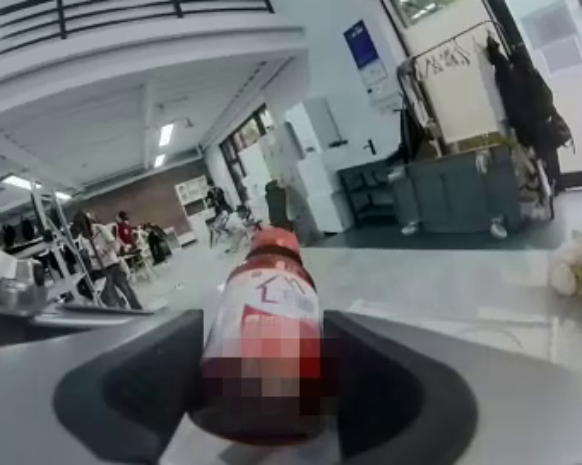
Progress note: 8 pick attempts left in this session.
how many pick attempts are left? There are 8 pick attempts left.
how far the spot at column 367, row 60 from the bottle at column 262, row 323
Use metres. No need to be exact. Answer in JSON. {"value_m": 2.9}
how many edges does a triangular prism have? A triangular prism has nine edges.
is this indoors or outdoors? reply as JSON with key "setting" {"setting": "indoors"}
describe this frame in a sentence Dark gripper jaws are around a bottle with a red cap and a red and white label, with a large workshop-like room, people and a clothes rack in the background.
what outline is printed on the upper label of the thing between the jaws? It has a line drawing that looks like a peaked house roof.
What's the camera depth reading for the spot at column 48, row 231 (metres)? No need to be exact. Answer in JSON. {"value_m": 1.6}
